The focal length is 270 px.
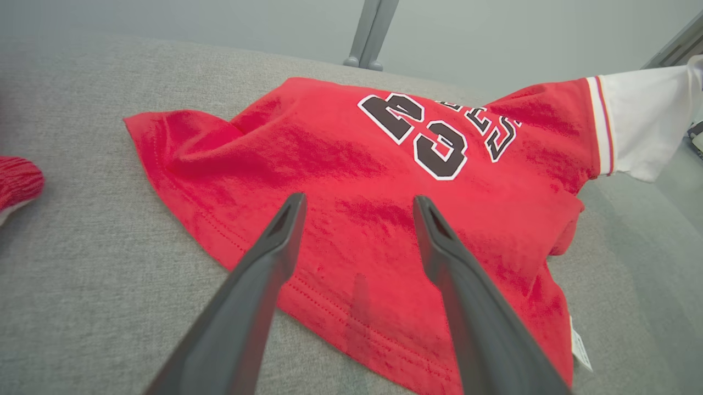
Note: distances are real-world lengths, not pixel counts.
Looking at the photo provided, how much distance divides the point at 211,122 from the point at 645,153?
37.5 centimetres

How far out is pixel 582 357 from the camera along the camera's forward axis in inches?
6.98

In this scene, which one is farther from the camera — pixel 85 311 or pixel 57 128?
pixel 57 128

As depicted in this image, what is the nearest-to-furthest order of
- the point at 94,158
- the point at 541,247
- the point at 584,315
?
the point at 94,158 → the point at 541,247 → the point at 584,315

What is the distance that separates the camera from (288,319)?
13.7cm

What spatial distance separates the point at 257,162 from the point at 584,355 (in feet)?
0.853

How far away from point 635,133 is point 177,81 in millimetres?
413

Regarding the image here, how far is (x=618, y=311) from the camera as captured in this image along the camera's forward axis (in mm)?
218

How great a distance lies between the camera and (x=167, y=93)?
20.4 centimetres

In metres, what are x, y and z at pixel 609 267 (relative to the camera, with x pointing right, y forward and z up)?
(0.252, 0.250, -0.076)

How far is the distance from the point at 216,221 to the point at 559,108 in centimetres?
30.6

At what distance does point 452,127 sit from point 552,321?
6.34 inches

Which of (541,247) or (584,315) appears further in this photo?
(584,315)

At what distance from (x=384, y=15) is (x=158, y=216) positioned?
60.3cm

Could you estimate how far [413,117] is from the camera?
0.214m

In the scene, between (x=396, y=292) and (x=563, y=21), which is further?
(x=563, y=21)

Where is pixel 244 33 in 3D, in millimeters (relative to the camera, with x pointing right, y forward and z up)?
(-215, 525, 313)

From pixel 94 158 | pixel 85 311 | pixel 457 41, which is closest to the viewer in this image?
pixel 85 311

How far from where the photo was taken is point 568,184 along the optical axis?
0.811 feet

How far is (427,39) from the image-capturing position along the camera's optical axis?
2.077 ft

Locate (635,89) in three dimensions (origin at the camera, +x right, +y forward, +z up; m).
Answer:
(0.269, 0.239, 0.095)

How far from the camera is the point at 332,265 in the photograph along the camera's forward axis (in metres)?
0.153

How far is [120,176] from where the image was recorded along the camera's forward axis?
0.500 ft
